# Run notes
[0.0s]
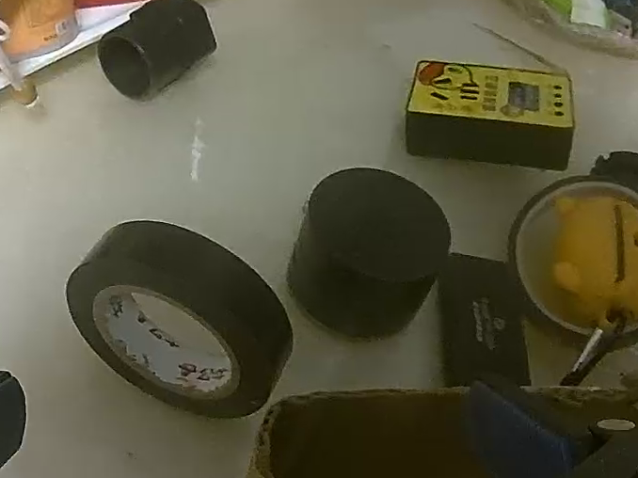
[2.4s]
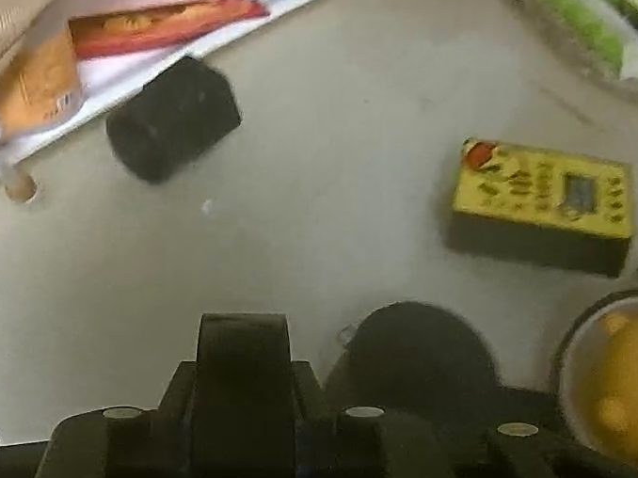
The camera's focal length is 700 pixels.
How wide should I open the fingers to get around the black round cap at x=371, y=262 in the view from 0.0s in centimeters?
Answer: 5.4 cm
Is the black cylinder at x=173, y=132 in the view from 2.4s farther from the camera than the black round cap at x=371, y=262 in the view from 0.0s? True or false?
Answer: true
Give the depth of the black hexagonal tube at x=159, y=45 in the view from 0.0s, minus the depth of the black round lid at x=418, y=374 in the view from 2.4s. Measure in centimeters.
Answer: 10.3 cm
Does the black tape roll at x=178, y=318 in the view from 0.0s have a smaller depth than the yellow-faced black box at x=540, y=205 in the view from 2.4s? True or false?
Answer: true
